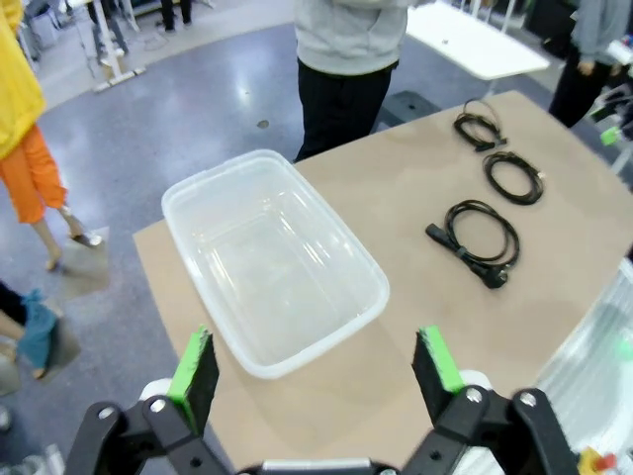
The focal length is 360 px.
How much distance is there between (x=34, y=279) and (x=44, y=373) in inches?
21.70

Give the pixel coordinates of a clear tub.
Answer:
(213, 178)

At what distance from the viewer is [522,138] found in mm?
829

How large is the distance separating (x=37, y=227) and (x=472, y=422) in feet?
6.08

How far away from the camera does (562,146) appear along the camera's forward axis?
0.83 meters

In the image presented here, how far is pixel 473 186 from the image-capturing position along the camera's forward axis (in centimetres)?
71.0

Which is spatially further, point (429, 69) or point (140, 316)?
point (429, 69)

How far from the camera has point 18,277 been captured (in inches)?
59.43

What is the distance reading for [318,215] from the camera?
1.703ft

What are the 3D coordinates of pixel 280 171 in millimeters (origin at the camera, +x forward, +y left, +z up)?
(568, 54, 117)

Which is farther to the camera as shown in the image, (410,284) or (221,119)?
(221,119)

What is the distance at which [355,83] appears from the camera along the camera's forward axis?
0.89 metres

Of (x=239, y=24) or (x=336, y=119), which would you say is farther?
(x=239, y=24)

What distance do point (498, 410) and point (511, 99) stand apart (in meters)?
1.14

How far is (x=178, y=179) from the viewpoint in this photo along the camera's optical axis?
190.6 centimetres

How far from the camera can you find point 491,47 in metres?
1.21

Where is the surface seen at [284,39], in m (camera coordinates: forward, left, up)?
(2.938, 0.275, 1.896)

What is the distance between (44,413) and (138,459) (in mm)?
1699
